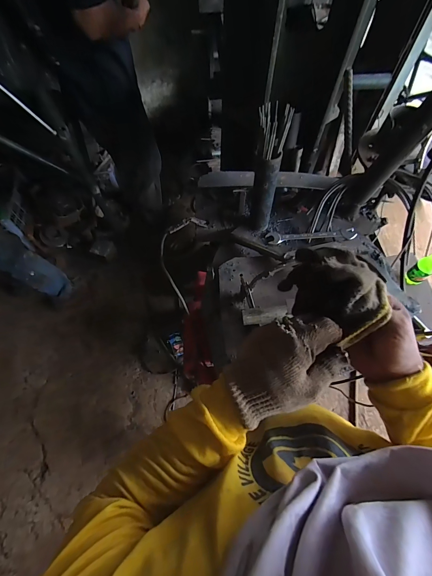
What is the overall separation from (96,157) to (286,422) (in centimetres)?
187.5

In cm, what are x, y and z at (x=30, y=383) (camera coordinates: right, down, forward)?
(-86.9, 44.5, 132.6)

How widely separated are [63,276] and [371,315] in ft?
4.679

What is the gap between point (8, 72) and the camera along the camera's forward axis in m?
0.784

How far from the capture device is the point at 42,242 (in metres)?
1.564

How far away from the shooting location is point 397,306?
1.026ft

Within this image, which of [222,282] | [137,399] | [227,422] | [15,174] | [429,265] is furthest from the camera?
[15,174]

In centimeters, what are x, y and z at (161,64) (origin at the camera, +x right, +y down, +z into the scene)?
(-31.9, -130.9, 166.0)

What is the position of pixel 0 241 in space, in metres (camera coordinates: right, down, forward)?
(-0.809, -0.173, 1.060)

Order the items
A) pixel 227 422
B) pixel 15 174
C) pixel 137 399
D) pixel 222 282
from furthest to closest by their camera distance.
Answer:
pixel 15 174
pixel 137 399
pixel 222 282
pixel 227 422

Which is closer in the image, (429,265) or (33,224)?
(429,265)

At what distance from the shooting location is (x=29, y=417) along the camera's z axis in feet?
4.189

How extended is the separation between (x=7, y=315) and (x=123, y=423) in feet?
2.784

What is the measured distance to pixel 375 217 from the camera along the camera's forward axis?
2.520 ft

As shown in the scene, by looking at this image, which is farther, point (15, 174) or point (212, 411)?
point (15, 174)

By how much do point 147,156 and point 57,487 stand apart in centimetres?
143.7

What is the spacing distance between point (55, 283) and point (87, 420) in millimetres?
652

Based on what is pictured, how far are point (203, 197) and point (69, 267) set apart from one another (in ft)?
3.806

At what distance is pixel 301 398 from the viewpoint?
0.283 meters

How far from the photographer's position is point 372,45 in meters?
1.422

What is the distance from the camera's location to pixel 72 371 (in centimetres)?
134.5

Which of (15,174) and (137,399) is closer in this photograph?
(137,399)

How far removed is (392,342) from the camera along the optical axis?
0.955 feet
